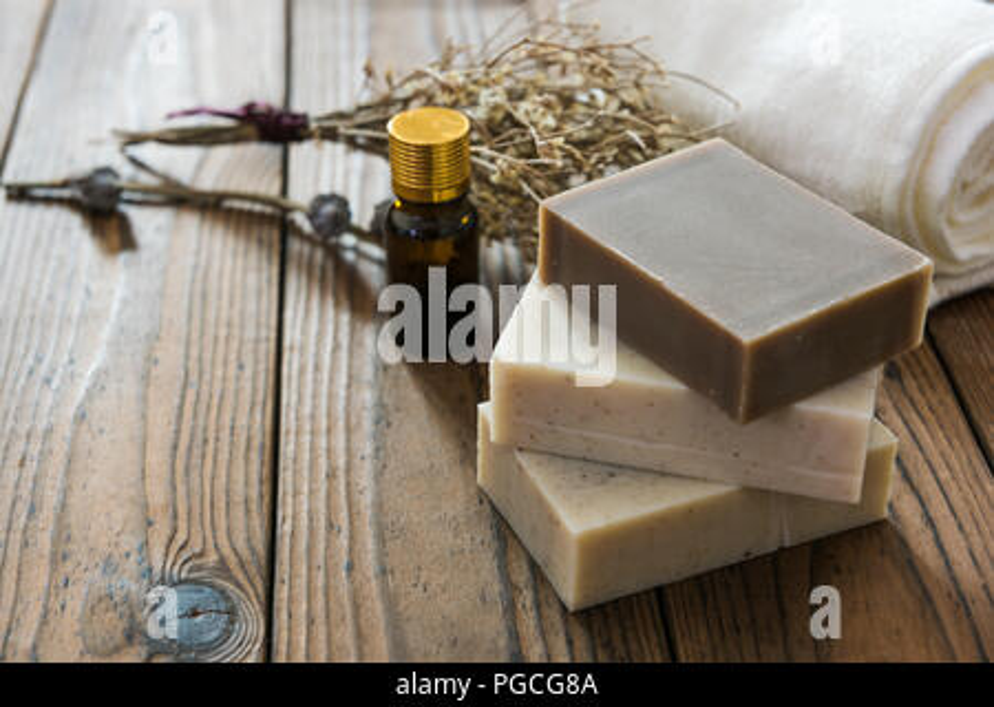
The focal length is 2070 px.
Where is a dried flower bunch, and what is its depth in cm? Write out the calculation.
Pixel: (509, 109)
Edge pixels: (124, 135), (725, 96)
Apparent span = sqrt((725 - 124)**2 + (135 - 96)**2) = 602 px
True span ~ 16.5 cm
Depth = focal length * true span / apparent span = 2070 * 16.5 / 602 = 56.7 cm
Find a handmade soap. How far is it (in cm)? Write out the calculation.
Pixel: (654, 515)
Edge pixels: (504, 515), (884, 515)
Apparent span = 884 - 504 = 380 px
True span ~ 8.7 cm
Depth = focal length * true span / apparent span = 2070 * 8.7 / 380 = 47.4 cm
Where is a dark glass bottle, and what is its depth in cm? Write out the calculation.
Pixel: (431, 213)
Edge pixels: (427, 107), (436, 359)
Apparent span = sqrt((436 - 427)**2 + (359 - 107)**2) = 252 px
True span ~ 6.5 cm
Depth = focal length * true span / apparent span = 2070 * 6.5 / 252 = 53.4 cm
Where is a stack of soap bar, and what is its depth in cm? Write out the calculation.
Pixel: (694, 374)
Edge pixels: (531, 551), (840, 210)
Apparent span = sqrt((840 - 531)**2 + (551 - 210)**2) = 460 px
True span ~ 10.5 cm
Depth = focal length * true span / apparent span = 2070 * 10.5 / 460 = 47.2 cm
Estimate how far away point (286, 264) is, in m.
0.590
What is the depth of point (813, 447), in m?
0.464
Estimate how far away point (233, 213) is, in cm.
61.4
